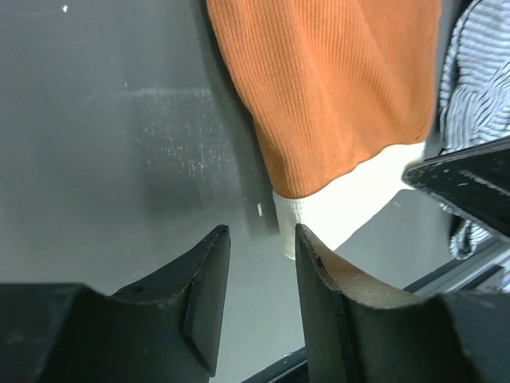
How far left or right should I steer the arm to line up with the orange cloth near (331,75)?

right by 3.7 cm

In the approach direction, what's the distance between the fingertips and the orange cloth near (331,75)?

7.1 cm

